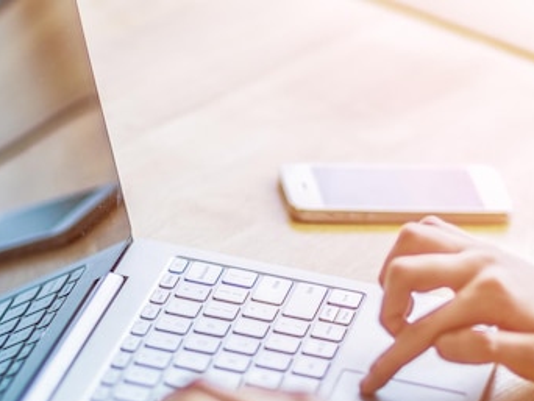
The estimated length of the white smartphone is 6 inches.
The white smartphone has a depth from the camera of 45 inches.
